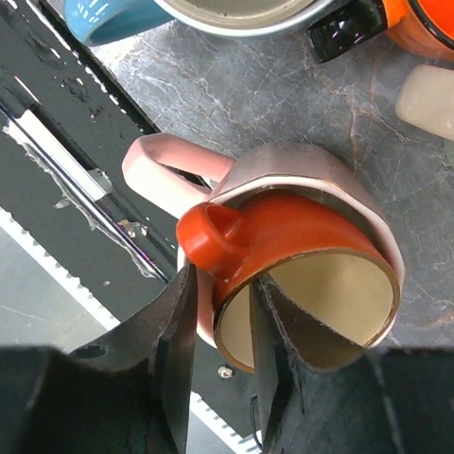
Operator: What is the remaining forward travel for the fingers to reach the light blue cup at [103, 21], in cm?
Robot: 6.9 centimeters
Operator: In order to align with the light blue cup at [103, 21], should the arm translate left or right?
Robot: Left
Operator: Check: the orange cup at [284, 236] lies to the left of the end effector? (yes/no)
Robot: No
